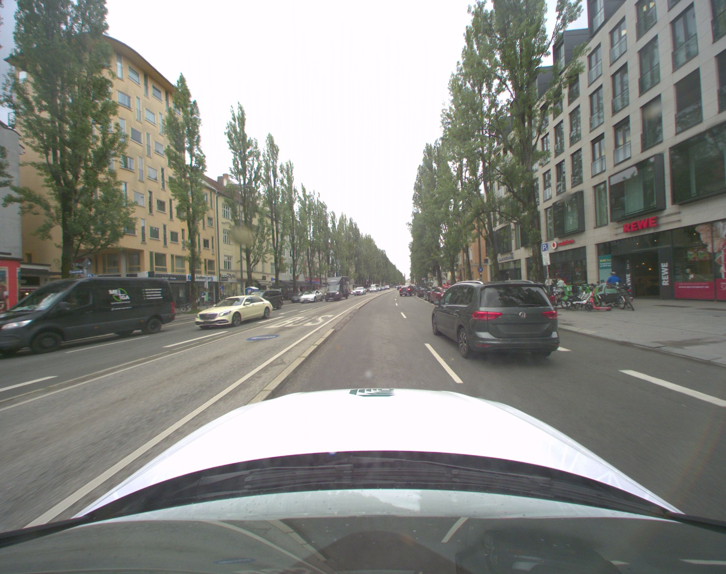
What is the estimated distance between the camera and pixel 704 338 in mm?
6569

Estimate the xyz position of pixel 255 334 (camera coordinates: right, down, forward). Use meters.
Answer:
(-3.93, 1.68, 9.46)

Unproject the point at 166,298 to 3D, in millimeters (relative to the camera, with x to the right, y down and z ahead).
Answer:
(-9998, 631, 13475)

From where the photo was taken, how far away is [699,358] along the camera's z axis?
524 cm

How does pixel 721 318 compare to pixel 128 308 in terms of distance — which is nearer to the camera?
pixel 721 318

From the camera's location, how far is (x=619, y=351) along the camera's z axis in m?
5.97

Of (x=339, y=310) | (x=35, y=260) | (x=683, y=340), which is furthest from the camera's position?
(x=35, y=260)

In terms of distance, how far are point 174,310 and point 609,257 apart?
27.9m

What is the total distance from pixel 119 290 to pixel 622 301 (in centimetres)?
2222

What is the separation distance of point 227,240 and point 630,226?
44086 millimetres

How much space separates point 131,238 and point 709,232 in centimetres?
4169

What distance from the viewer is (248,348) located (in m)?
6.94

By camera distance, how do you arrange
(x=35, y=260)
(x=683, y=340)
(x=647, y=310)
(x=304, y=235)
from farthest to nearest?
(x=304, y=235) > (x=35, y=260) > (x=647, y=310) > (x=683, y=340)

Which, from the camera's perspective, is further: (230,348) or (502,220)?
(502,220)

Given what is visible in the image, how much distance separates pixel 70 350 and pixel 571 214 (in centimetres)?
4098

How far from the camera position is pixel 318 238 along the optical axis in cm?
5791

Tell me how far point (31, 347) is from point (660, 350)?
19045 millimetres

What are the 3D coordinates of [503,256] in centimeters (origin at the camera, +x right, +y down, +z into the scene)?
(1755, -375, 3527)

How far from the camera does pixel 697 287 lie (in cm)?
1418

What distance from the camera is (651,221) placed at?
1592 cm

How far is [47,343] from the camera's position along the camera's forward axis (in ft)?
29.9

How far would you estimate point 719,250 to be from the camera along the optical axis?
43.5 feet

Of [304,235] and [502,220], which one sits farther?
[304,235]
